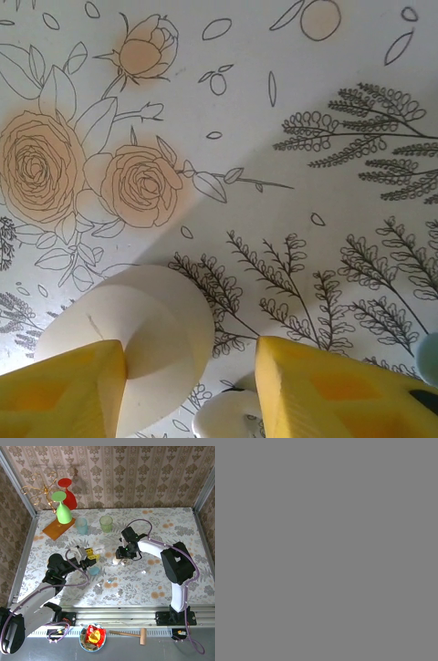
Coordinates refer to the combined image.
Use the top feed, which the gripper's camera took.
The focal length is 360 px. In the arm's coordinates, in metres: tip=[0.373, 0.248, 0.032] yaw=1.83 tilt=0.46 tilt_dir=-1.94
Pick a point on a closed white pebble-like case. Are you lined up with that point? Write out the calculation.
Closed white pebble-like case: pixel (150, 329)
Spot straight below the gripper: (192, 350)
Offset right in the picture ≈ -0.011 m
Offset up in the picture ≈ 0.004 m
Picture right, in the arm's axes = (cos(yaw), sin(yaw)) = (cos(1.83), sin(1.83)) = (-0.256, 0.967)
Picture up, in the arm's axes = (-sin(yaw), cos(yaw)) = (-0.967, -0.256)
Move = offset right · picture right + offset up · picture up = -0.011 · (-0.256, 0.967) + 0.004 · (-0.967, -0.256) = (-0.001, -0.012) m
New position = tip + move = (0.373, 0.248) + (-0.001, -0.012) = (0.372, 0.236) m
Distance to move = √((-0.001)² + (-0.012)²) = 0.012 m
Lined up (within 0.02 m)? 0.012 < 0.02, so yes
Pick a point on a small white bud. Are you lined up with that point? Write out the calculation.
Small white bud: pixel (221, 417)
Spot straight below the gripper: (192, 350)
Offset right in the picture ≈ 0.005 m
Offset up in the picture ≈ -0.027 m
Picture right, in the arm's axes = (cos(yaw), sin(yaw)) = (cos(1.83), sin(1.83)) = (-0.256, 0.967)
Picture up, in the arm's axes = (-sin(yaw), cos(yaw)) = (-0.967, -0.256)
Move = offset right · picture right + offset up · picture up = 0.005 · (-0.256, 0.967) + (-0.027) · (-0.967, -0.256) = (0.025, 0.012) m
New position = tip + move = (0.373, 0.248) + (0.025, 0.012) = (0.398, 0.260) m
Distance to move = √(0.025² + 0.012²) = 0.028 m
Lined up (within 0.02 m)? 0.028 ≥ 0.02, so no
